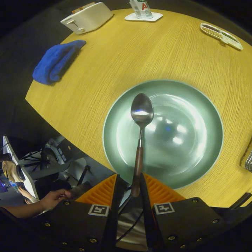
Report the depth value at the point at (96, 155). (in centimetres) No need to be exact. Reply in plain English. The point at (96, 155) is at a depth of 23 cm.
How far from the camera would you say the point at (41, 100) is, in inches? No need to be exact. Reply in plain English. The point at (41, 100) has a depth from the camera of 12 in.
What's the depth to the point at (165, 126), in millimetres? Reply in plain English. Relative to the camera, the point at (165, 126) sits at a depth of 187 mm.
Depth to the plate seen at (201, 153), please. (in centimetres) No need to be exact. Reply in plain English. The plate seen at (201, 153) is at a depth of 16 cm.
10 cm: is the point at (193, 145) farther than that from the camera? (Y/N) Y
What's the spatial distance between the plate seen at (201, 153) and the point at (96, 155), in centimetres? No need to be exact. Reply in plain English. As the crow flies, the plate seen at (201, 153) to the point at (96, 155) is 20 cm.
